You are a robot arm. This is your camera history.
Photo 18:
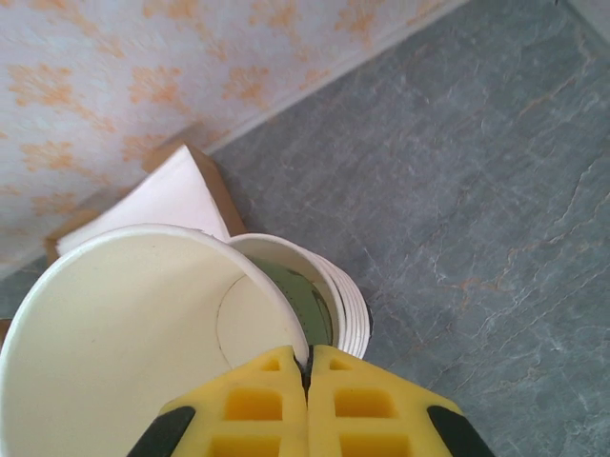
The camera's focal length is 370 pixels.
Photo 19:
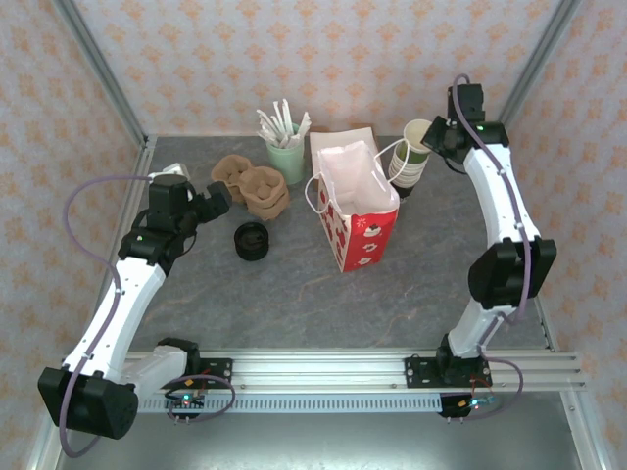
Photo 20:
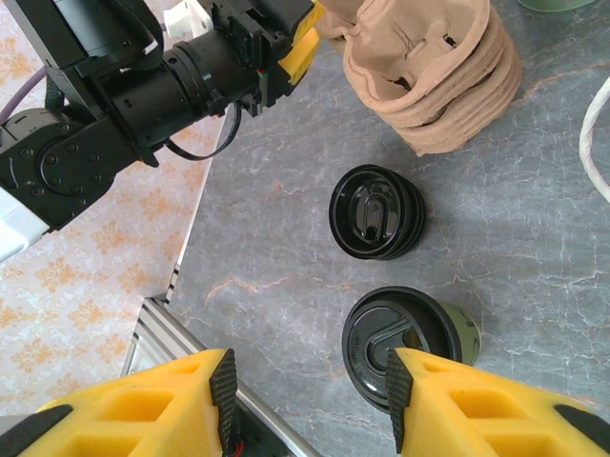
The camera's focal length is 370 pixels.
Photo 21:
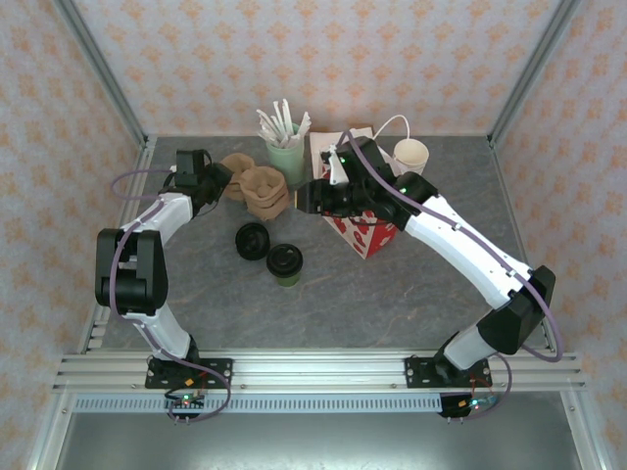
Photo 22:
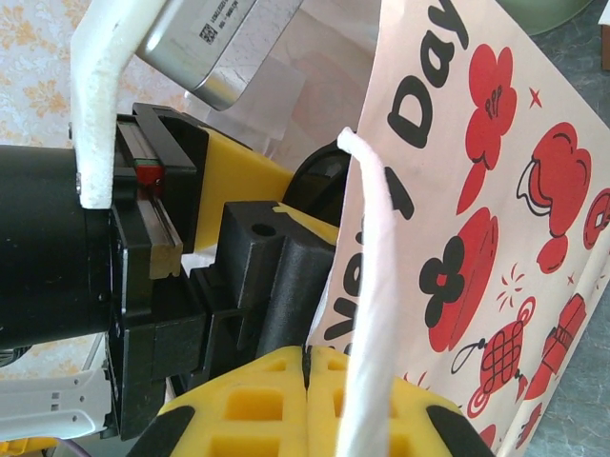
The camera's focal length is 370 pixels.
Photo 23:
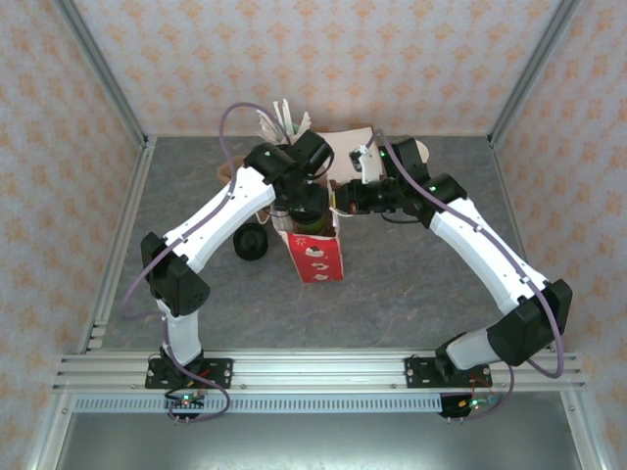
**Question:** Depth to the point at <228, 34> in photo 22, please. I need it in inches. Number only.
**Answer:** 3.5

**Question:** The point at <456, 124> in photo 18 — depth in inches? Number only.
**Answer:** 14.3

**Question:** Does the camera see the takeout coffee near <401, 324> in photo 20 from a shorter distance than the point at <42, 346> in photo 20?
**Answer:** yes

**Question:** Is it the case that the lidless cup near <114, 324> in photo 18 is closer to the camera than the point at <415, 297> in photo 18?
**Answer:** yes

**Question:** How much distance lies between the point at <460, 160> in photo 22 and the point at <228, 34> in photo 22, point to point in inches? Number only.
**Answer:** 3.2

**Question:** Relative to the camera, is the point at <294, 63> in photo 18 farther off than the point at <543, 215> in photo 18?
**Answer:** yes

